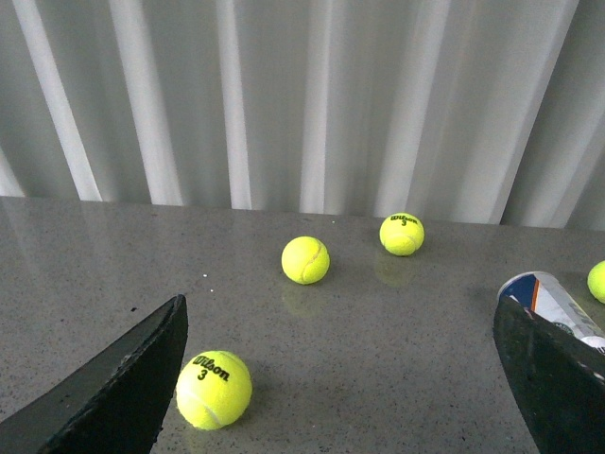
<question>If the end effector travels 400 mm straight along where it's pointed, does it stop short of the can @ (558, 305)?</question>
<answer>no</answer>
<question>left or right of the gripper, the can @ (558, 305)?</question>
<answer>The answer is right.</answer>
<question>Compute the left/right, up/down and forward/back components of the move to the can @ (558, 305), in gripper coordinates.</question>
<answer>You'd move 228 mm to the right, 162 mm down and 188 mm forward.</answer>
